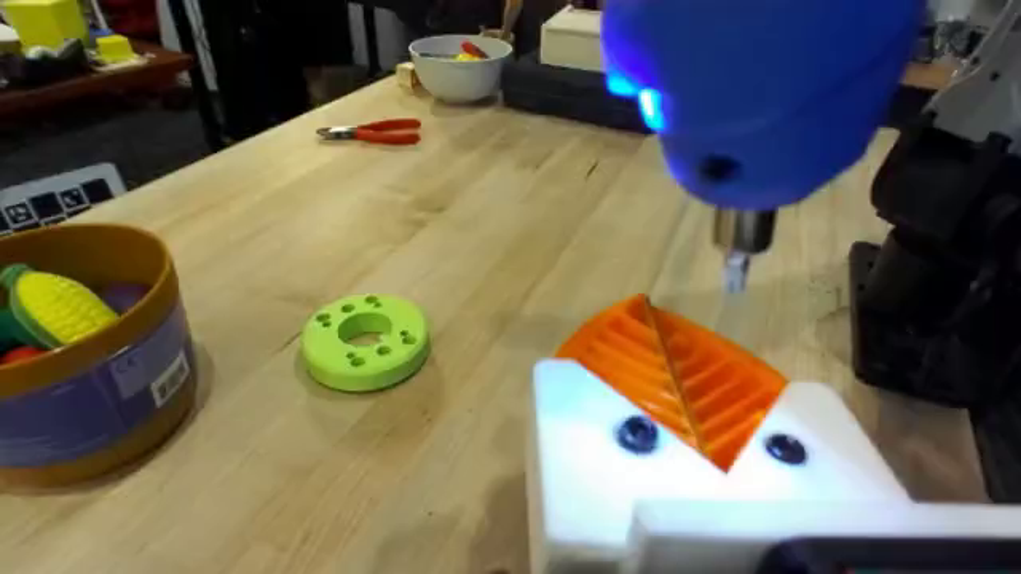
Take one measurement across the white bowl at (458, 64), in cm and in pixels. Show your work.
True size ≈ 12.7 cm
Opposite edges: (413, 68), (501, 68)
Size in the image = 501 - 413 = 88 px
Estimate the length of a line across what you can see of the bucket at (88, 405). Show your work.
True size ≈ 15.6 cm
Opposite edges: (98, 224), (98, 475)
Size in the image = 475 - 224 = 251 px
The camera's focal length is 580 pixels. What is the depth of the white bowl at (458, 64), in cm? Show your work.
Distance = focal length · true size / size in the image = 580 · 12.7 / 88 = 83.7 cm
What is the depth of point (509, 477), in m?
0.339
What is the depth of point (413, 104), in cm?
86.6
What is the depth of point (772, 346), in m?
0.438
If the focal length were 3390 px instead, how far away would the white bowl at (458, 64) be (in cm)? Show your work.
Distance = focal length · true size / size in the image = 3390 · 12.7 / 88 = 489.2 cm
